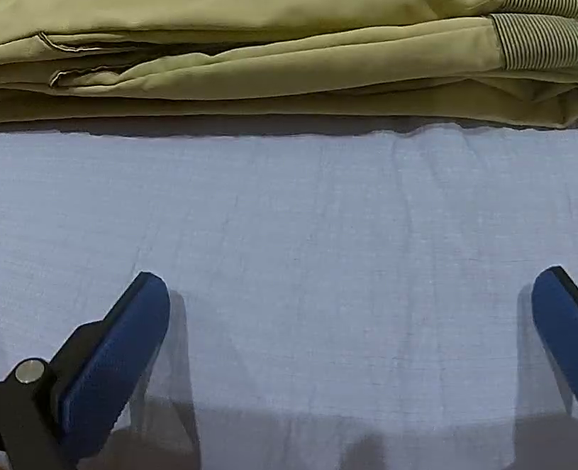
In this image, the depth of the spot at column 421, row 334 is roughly 0.11 m.
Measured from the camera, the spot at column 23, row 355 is 0.12 m away.
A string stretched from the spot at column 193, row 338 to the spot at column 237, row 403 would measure 0.02 m.
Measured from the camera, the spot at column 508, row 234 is 0.12 m away.
